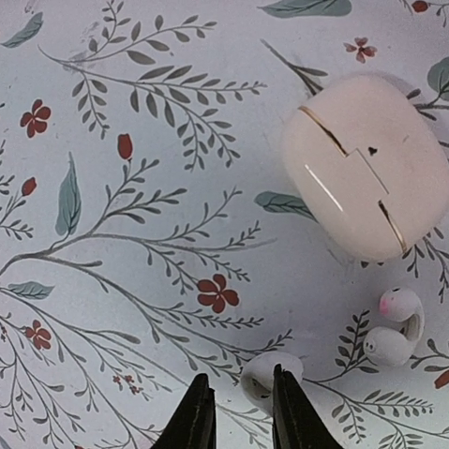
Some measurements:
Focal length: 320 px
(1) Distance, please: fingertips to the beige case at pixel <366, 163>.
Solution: 3.0 inches
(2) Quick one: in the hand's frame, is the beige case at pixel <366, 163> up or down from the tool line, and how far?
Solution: up: 2.7 inches
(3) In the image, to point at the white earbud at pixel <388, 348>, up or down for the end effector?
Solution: up
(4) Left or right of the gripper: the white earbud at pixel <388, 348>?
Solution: right
